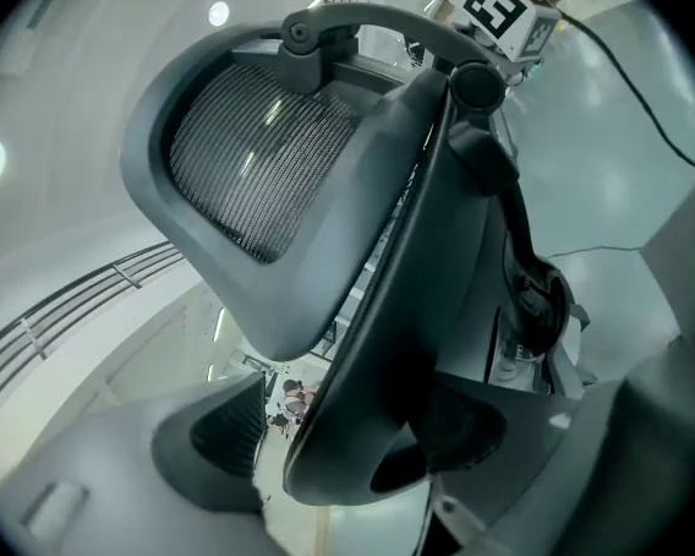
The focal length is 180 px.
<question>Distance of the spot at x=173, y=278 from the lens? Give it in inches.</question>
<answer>About 71 in from the camera.</answer>
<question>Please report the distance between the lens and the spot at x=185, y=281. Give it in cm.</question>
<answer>Close to 192 cm.</answer>
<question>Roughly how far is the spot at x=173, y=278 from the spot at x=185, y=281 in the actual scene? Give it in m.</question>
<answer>Straight line: 0.17 m.</answer>
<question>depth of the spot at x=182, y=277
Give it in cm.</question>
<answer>Estimated at 194 cm.</answer>
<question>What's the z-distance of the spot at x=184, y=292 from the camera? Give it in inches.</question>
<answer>Around 70 in.</answer>
